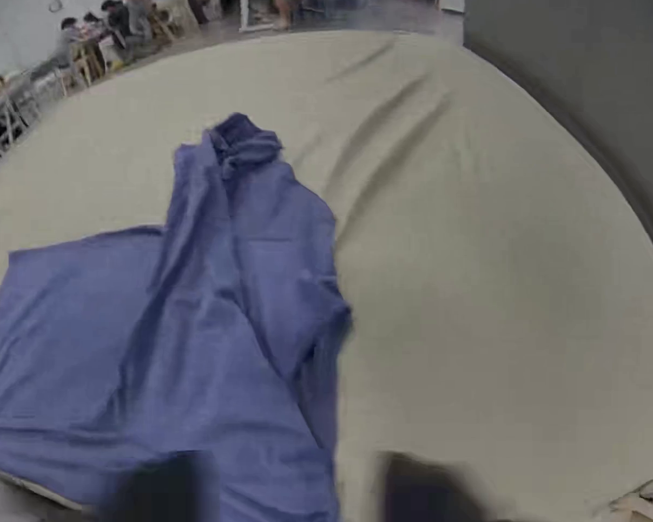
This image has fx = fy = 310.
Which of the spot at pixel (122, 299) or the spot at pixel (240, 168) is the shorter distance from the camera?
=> The spot at pixel (122, 299).
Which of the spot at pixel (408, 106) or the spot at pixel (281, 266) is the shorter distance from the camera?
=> The spot at pixel (281, 266).
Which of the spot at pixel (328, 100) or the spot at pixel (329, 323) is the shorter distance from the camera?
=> The spot at pixel (329, 323).
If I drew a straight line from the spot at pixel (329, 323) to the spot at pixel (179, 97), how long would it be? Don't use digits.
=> Seventy-one centimetres.
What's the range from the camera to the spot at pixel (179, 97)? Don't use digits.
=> Sixty-six centimetres.
